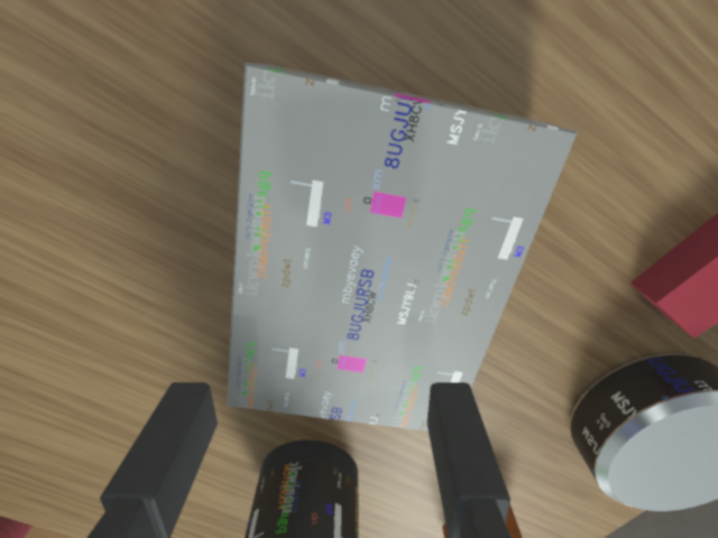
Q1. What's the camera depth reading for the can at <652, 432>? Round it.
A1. That's 18cm.

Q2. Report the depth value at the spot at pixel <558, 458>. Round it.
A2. 24cm from the camera.

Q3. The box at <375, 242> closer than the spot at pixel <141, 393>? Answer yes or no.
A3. Yes

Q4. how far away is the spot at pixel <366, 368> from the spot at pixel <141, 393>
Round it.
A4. Roughly 14cm.

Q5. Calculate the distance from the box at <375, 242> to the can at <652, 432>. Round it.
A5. Just about 16cm.

